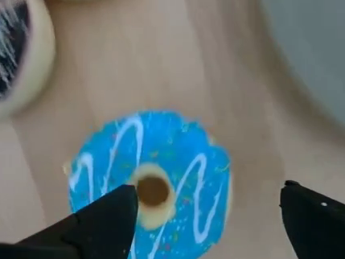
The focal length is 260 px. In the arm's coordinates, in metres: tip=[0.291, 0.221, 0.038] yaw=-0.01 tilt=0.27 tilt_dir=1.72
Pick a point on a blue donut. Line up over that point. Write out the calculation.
Blue donut: pixel (149, 189)
Spot straight below the gripper: (207, 184)
Error right in the image ≈ -0.027 m
Error up in the image ≈ -0.001 m
Image right, in the arm's axes = (cos(yaw), sin(yaw)) = (cos(-0.01), sin(-0.01)) = (1.000, -0.010)
Image up, in the arm's axes = (-sin(yaw), cos(yaw)) = (0.010, 1.000)
Move = error right × image right + error up × image up = -0.027 × (1.000, -0.010) + (-0.001) × (0.010, 1.000) = (-0.027, -0.001) m
Target = tip + move = (0.291, 0.221) + (-0.027, -0.001) = (0.264, 0.220) m
Distance to move = √((-0.027)² + (-0.001)²) = 0.027 m
Lined up before the move (within 0.02 m)? 0.027 ≥ 0.02, so no
